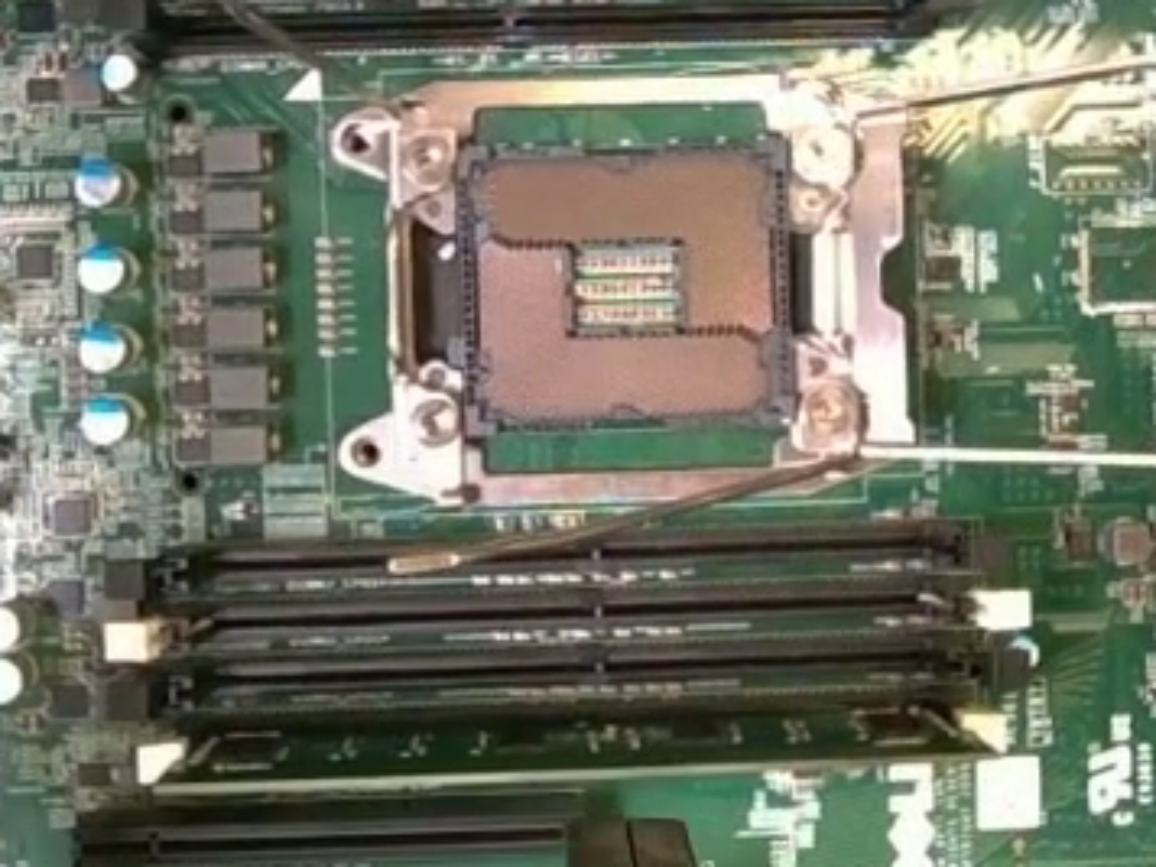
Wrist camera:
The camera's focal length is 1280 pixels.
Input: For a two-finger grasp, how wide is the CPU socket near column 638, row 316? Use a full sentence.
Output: The CPU socket near column 638, row 316 measures 3.4 inches across.
